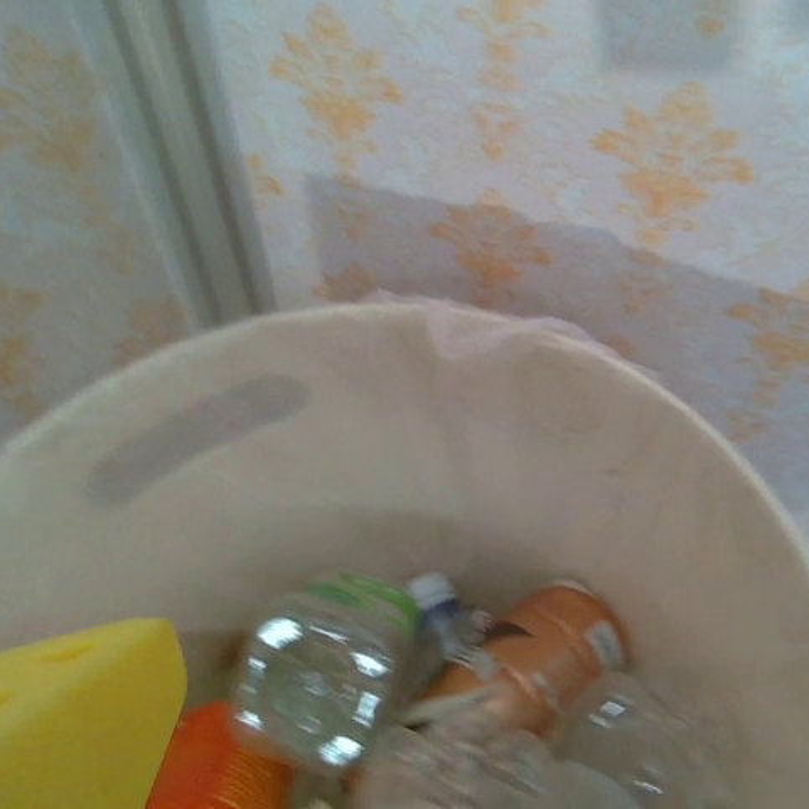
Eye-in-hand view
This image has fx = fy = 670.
With respect to the fingertips, the green label shows up on the left side of the frame.
In the image, the sideways direction away from the white cap at pixel column 430, row 589 for the gripper is right.
